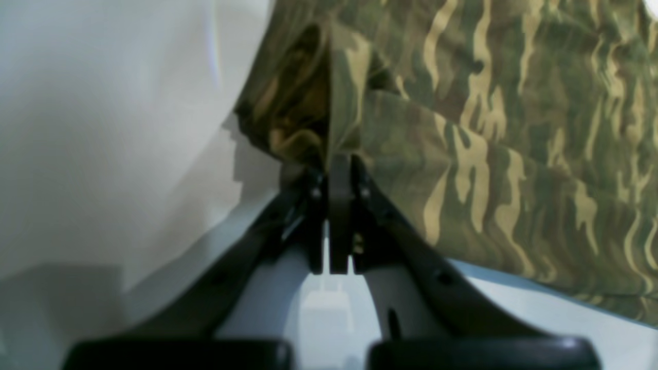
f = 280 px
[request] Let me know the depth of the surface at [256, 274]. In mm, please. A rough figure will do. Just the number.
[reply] 66
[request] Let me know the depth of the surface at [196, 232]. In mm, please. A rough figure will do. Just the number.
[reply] 115
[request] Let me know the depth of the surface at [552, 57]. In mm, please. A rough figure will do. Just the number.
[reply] 204
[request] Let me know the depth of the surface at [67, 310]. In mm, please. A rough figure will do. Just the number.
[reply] 100
